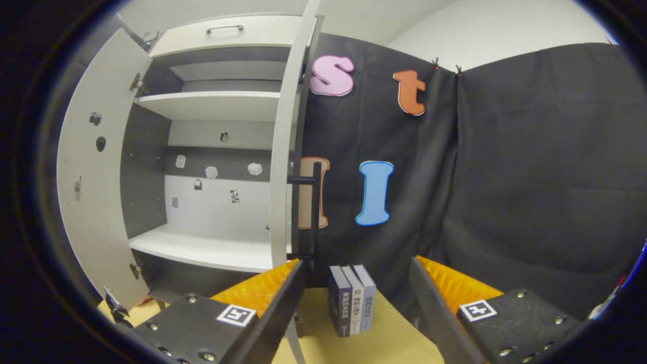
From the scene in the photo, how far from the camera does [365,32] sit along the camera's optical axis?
1472mm

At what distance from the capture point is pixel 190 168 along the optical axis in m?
0.62

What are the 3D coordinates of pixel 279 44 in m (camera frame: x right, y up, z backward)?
(-0.124, 0.382, -0.397)

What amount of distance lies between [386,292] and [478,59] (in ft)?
4.86

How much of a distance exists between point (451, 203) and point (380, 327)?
0.71 metres

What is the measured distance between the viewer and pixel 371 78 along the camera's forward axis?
2.538ft

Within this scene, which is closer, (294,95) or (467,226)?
(294,95)

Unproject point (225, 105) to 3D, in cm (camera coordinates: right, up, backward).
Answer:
(-25.9, 21.7, -45.3)

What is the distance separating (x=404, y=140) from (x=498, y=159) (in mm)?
412

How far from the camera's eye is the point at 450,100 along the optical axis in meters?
0.77

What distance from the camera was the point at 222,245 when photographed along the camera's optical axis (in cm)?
56.4

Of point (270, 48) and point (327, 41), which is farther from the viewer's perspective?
point (327, 41)

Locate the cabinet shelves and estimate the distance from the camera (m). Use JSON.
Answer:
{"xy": [209, 106], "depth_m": 0.456}

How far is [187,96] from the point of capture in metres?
0.37

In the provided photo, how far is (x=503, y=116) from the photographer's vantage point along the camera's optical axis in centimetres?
53.3

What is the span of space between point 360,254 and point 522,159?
0.80 m

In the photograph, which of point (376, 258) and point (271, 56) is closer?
point (271, 56)

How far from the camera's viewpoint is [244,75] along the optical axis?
563 mm
